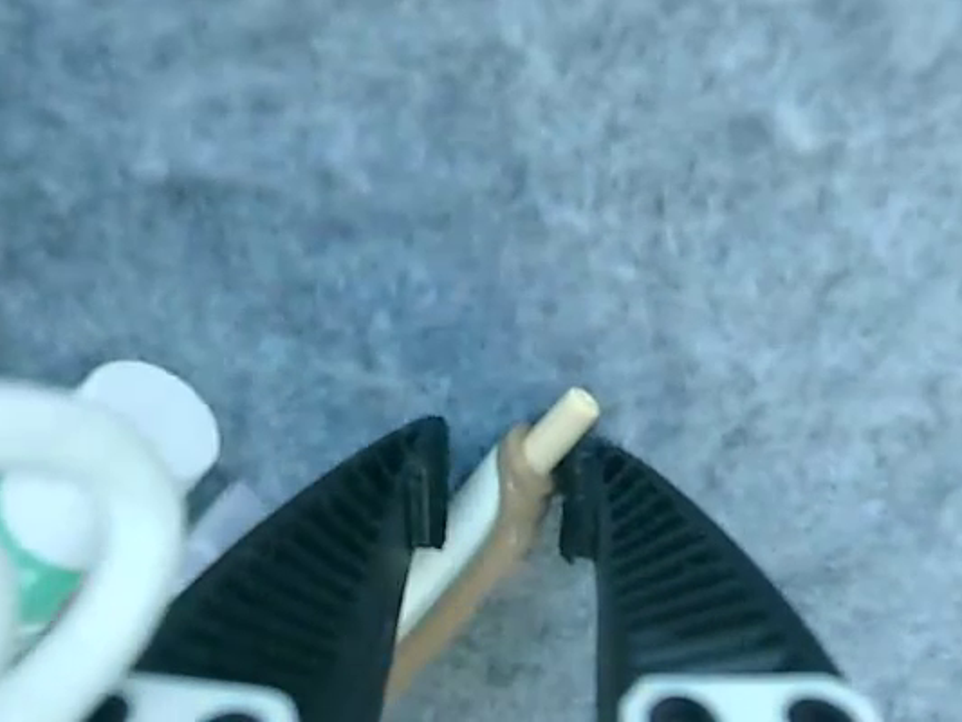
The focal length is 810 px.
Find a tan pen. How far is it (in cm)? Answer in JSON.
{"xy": [531, 443], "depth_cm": 11.4}
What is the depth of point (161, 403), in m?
0.114
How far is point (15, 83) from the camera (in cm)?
10.5
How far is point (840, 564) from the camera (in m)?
0.125
